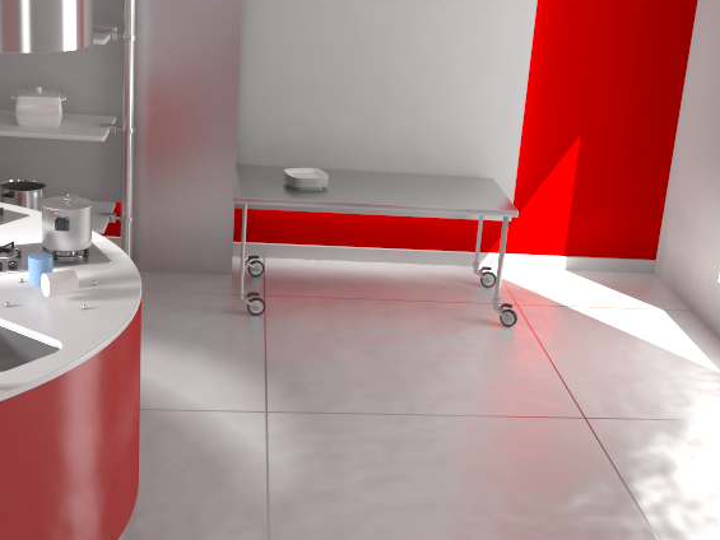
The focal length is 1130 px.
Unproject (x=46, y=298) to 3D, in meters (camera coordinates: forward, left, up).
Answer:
(3.91, 1.06, -0.10)

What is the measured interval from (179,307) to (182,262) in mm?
572

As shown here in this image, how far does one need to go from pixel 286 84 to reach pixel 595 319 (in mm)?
2276

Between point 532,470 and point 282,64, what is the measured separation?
2.94 m

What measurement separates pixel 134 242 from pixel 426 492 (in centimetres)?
290

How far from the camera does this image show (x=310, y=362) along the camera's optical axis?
573 centimetres

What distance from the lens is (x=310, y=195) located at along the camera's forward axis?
6.15 m

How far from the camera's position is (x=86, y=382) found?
3.53 metres

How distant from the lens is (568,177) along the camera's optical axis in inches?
285

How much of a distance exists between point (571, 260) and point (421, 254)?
3.31 ft

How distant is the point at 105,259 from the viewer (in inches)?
170

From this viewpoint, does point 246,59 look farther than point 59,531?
Yes

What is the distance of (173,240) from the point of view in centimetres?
677

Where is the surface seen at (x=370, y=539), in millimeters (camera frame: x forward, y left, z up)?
(4235, -40, -1004)

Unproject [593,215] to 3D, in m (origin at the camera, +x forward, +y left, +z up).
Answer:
(7.35, -1.53, 0.36)

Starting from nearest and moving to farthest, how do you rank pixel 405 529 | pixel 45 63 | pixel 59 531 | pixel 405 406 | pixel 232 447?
pixel 59 531 < pixel 405 529 < pixel 232 447 < pixel 405 406 < pixel 45 63

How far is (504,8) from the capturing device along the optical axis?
21.5 feet

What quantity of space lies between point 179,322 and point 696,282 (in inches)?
122

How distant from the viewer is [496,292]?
20.9 ft

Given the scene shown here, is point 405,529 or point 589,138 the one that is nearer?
point 405,529

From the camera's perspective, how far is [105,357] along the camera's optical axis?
362cm

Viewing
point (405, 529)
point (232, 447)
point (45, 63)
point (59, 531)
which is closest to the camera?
point (59, 531)

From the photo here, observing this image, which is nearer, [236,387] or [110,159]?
[236,387]
